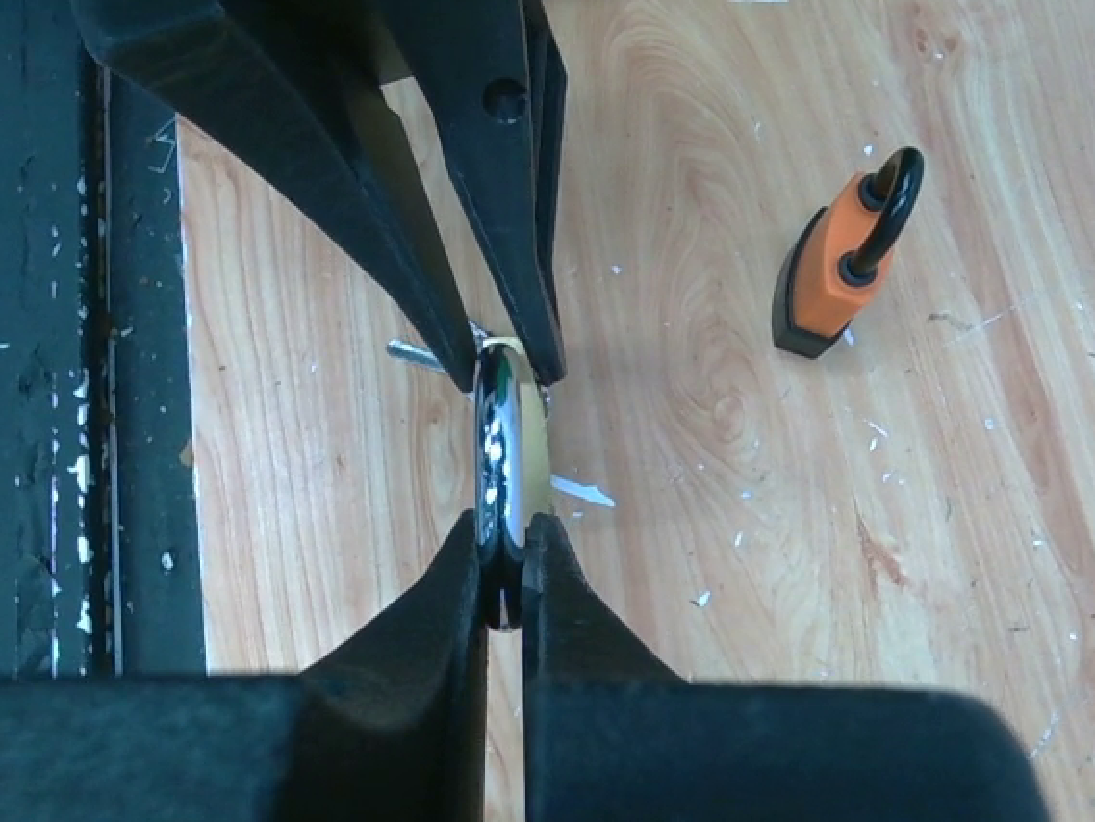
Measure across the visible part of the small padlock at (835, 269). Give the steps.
Actual span ~ 7.1 cm
Edges: (789, 351), (905, 147)
Span in pixels = sqrt((905 - 789)**2 + (351 - 147)**2) = 235 px
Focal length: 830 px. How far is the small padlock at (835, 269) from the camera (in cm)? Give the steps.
Distance = focal length * actual span / span in pixels = 830 * 7.1 / 235 = 25.1 cm
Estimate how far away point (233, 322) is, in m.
0.26
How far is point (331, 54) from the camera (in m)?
0.15
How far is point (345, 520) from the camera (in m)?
0.25
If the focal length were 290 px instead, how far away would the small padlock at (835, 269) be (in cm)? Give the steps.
Distance = focal length * actual span / span in pixels = 290 * 7.1 / 235 = 8.8 cm
